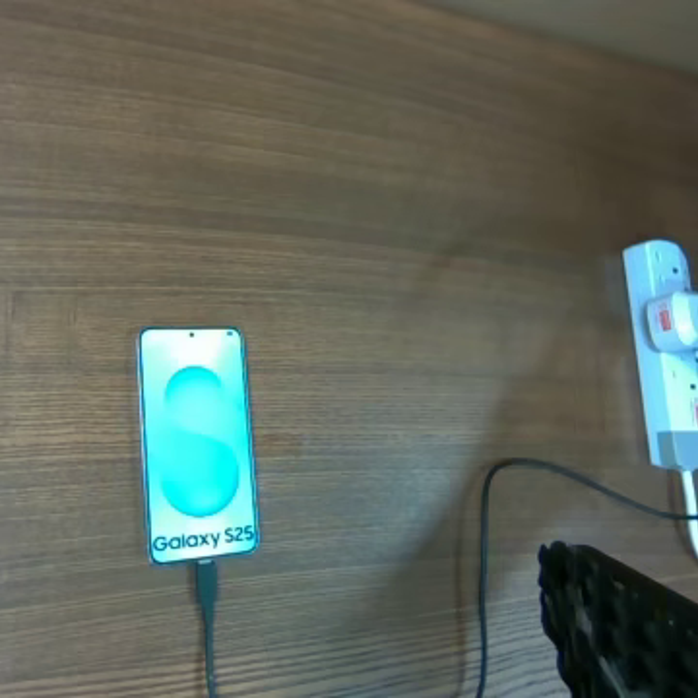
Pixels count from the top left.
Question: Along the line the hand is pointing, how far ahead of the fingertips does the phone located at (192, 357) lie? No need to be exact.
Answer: Looks like 29 centimetres.

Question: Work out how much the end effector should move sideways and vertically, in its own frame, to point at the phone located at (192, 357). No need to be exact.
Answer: Shift 5 centimetres left and 11 centimetres down.

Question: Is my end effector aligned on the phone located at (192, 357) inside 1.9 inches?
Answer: Nope

